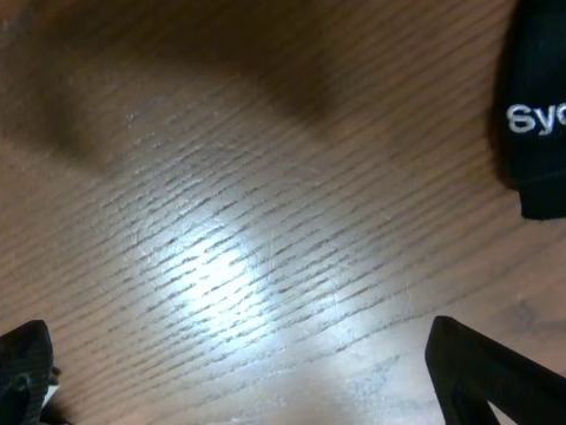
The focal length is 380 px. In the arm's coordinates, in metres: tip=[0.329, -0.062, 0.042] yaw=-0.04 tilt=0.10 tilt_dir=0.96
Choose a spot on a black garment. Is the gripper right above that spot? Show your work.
Black garment: pixel (558, 92)
Going straight down, the gripper lands at: (229, 254)
Gap right in the picture ≈ 0.102 m
Gap up in the picture ≈ 0.059 m
Picture right, in the arm's axes = (cos(yaw), sin(yaw)) = (cos(-0.04), sin(-0.04)) = (0.999, -0.040)
Picture up, in the arm's axes = (-sin(yaw), cos(yaw)) = (0.040, 0.999)
Move = gap right * picture right + gap up * picture up = 0.102 * (0.999, -0.040) + 0.059 * (0.040, 0.999) = (0.104, 0.055) m
New position = tip + move = (0.329, -0.062) + (0.104, 0.055) = (0.433, -0.007) m
Length of the move = sqrt(0.104^2 + 0.055^2) = 0.118 m
Lined up (within 0.02 m)? 0.118 >= 0.02, so no
